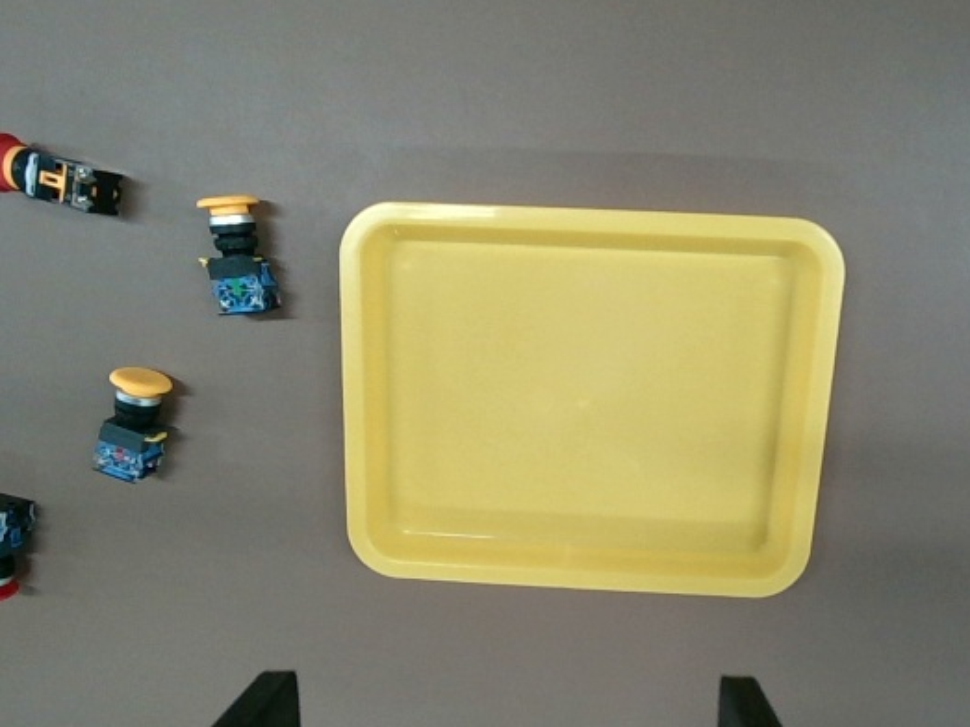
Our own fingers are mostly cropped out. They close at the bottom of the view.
- how far forward along the approach axis is the yellow tray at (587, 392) relative to the finger tips
(in mm)
- 366 mm
- In the gripper's camera frame: up or down to point at the yellow tray?
- Up
- Should the end effector go left or right so it's aligned with the yellow tray?
- Right
